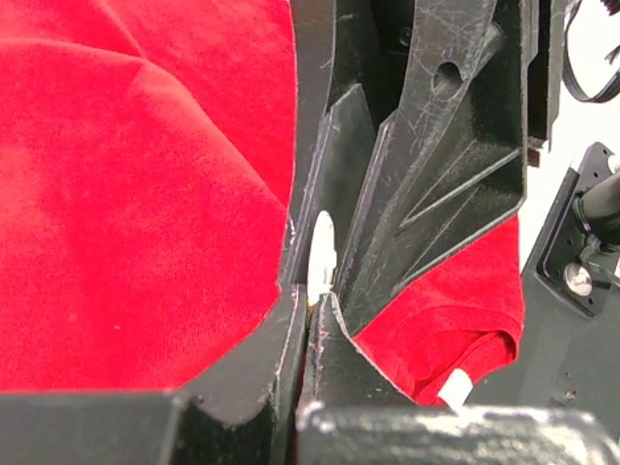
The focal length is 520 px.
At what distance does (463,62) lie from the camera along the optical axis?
134 mm

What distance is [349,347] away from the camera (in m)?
0.099

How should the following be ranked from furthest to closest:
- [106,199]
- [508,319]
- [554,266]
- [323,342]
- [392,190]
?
[554,266] > [508,319] > [106,199] > [392,190] > [323,342]

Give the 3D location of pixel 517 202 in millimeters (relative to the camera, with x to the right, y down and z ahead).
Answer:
(72, -10, 177)

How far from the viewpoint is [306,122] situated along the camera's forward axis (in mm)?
167

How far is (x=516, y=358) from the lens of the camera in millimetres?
392

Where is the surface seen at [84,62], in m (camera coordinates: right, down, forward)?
(-0.161, -0.121, 0.376)

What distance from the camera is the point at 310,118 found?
0.545 ft

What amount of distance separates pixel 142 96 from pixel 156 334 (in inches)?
6.88

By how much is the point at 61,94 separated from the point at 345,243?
284 mm

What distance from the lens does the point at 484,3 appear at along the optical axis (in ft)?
0.414

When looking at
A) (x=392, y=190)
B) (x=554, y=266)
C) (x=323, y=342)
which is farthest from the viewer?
(x=554, y=266)

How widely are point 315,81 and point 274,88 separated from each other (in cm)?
27.5

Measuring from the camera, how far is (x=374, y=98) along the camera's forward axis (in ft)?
0.560

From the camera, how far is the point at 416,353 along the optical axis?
0.367m

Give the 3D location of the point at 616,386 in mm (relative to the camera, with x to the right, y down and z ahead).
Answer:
(260, 130, 427)

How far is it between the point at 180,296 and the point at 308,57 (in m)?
0.210

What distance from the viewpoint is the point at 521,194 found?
0.178 m

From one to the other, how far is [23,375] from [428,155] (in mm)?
255

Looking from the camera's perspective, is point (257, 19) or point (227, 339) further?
point (257, 19)

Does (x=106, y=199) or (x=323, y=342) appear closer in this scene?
(x=323, y=342)

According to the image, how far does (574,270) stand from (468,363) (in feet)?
0.519

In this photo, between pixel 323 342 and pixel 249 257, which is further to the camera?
pixel 249 257
